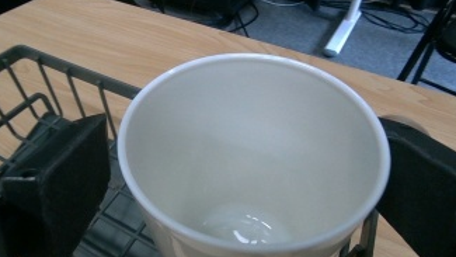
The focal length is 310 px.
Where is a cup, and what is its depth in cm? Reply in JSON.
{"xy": [256, 139], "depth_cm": 13.2}
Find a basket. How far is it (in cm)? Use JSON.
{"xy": [9, 100], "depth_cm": 32.3}
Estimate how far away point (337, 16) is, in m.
1.713
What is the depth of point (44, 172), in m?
0.061
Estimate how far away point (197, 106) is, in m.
0.120
